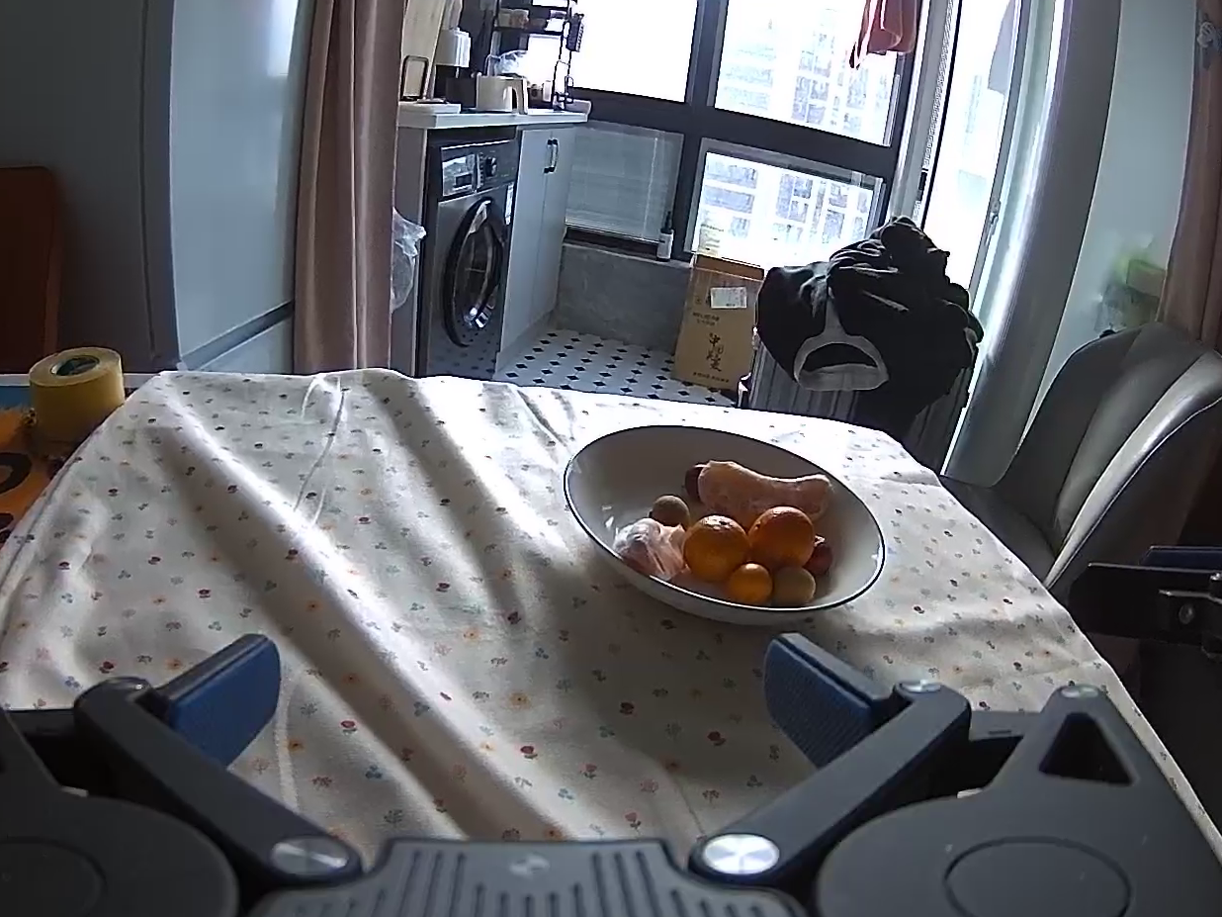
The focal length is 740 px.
If the yellow tape roll were nudged slightly to the left from the camera's view, would the yellow tape roll and the small orange located at (x=717, y=544) end up closer together or further apart?
Answer: further apart
Suppose someone rolled the yellow tape roll directly at the small orange located at (x=717, y=544). Would it head toward the right or left of the photo?
Answer: right
If fog creeps into the image from the top edge, which of the yellow tape roll or the brown round fruit located at (x=749, y=584) is swallowed first?
Answer: the yellow tape roll
Scrolling through this picture from its upper end, which of the yellow tape roll or the small orange located at (x=717, y=544) do you come across first?
Answer: the yellow tape roll
